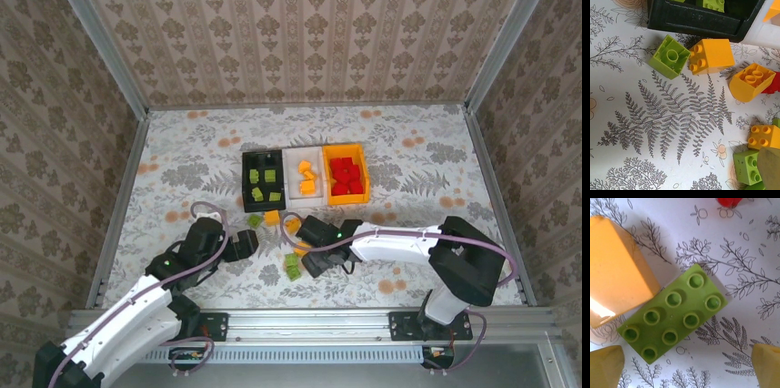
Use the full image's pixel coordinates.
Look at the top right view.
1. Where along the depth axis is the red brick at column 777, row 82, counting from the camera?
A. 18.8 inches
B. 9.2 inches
B
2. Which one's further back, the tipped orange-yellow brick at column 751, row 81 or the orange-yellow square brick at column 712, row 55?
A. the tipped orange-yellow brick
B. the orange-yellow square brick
A
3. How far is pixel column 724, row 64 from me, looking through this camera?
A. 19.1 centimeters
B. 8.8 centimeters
A
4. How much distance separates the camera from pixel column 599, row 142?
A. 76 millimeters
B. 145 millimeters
B
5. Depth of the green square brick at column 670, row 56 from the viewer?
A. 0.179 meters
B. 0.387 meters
A
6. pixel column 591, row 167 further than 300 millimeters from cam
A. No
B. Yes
A
